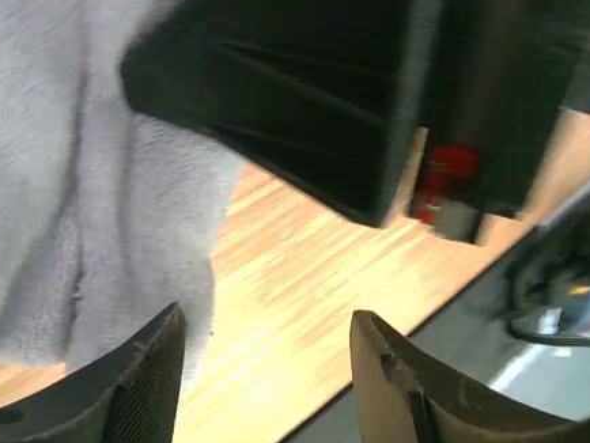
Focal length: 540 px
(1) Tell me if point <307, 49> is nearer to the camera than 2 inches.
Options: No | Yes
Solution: No
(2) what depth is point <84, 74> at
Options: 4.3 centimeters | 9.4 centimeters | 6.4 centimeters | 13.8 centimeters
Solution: 13.8 centimeters
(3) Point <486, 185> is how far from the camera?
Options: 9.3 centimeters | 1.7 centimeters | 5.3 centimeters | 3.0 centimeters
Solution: 9.3 centimeters
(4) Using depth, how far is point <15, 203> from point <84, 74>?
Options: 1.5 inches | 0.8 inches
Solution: 1.5 inches
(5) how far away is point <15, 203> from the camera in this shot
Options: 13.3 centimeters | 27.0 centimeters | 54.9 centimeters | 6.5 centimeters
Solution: 13.3 centimeters
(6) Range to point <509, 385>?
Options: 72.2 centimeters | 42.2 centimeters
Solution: 42.2 centimeters
